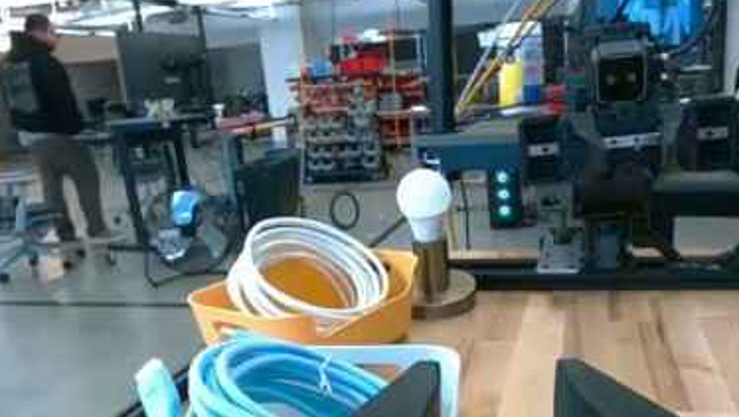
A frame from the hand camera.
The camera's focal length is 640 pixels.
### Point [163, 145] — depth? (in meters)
That's 3.90 metres.

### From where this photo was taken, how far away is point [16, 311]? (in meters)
It's roughly 3.08 metres from the lens.

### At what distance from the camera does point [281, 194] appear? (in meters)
Maybe 3.81 metres.

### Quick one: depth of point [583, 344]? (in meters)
The camera is 0.46 metres from point [583, 344].

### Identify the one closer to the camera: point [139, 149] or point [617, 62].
Point [617, 62] sits closer.

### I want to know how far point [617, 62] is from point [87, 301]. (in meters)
Best guess: 3.03 metres.

